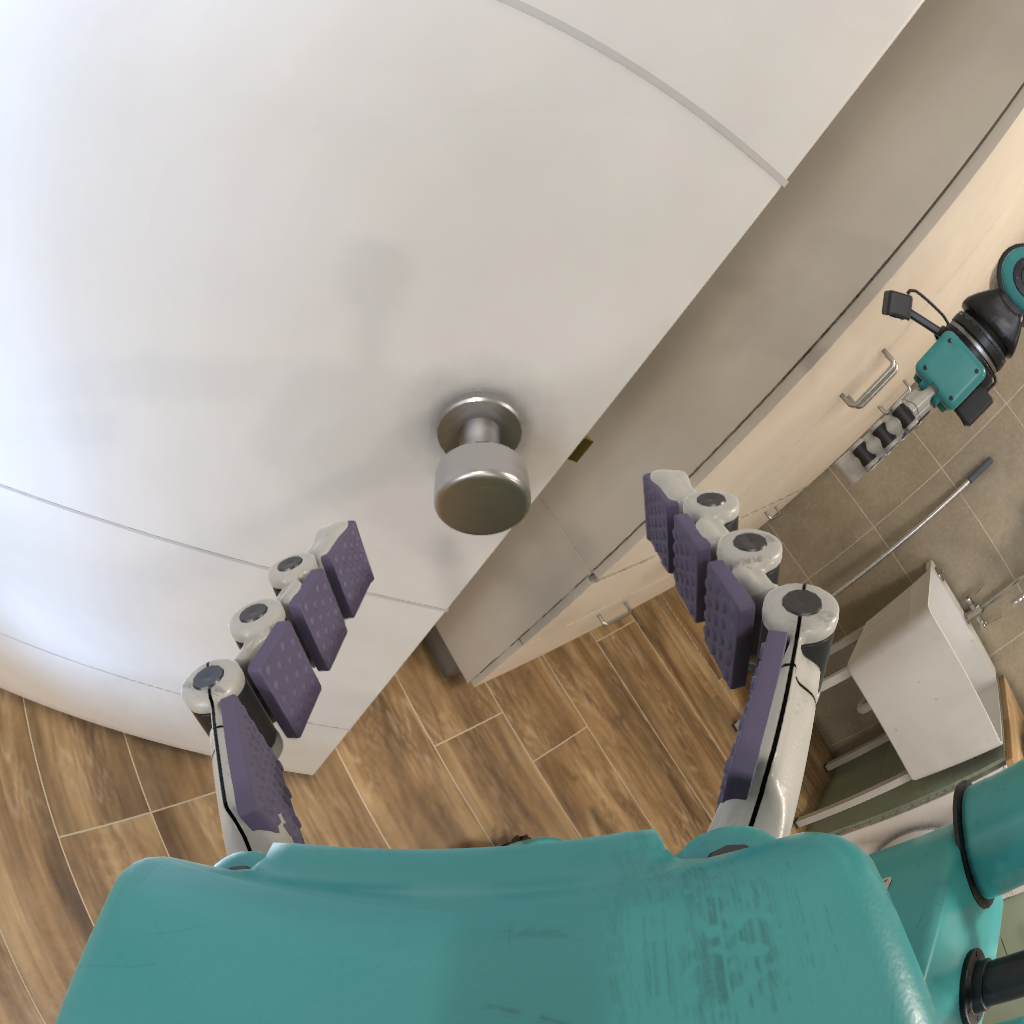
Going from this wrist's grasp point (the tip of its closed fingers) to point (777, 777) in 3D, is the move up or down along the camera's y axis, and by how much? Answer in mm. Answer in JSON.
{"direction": "down", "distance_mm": 27}

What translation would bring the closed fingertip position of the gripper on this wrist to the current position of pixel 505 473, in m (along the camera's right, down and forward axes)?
(0.000, -0.027, 0.085)

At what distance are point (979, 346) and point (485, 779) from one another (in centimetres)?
127.7

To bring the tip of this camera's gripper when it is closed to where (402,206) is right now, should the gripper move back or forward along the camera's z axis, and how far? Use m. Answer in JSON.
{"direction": "forward", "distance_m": 0.042}

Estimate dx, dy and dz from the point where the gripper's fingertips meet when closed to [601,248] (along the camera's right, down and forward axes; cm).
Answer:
(4.5, -13.2, 6.4)

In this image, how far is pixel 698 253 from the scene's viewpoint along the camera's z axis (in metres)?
0.215

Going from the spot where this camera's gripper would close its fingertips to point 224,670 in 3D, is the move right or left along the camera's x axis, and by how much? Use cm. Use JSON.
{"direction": "left", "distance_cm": 5.7}

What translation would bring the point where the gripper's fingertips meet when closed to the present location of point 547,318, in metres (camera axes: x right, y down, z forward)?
(0.021, -0.105, 0.091)

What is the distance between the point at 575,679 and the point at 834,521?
4.151 ft

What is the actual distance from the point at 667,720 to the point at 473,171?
1702mm

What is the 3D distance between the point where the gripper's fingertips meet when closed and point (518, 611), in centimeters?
90.7

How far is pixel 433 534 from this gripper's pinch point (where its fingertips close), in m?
0.218

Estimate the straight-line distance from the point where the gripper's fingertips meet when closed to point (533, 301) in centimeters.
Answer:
14.0

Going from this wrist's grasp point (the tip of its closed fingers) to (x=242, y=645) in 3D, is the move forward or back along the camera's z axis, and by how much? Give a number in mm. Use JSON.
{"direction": "back", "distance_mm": 42}

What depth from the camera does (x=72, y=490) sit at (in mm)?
292

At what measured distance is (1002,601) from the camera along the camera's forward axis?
1.293 meters

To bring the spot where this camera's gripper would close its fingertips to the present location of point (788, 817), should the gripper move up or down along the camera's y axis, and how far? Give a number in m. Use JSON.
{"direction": "down", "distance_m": 0.032}

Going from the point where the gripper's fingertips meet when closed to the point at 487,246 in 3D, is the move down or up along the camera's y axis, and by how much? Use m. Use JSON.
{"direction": "up", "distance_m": 0.130}

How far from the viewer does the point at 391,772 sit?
106.6 cm

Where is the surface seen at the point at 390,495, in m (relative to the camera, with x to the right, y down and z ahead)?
(-0.079, -0.011, 0.327)
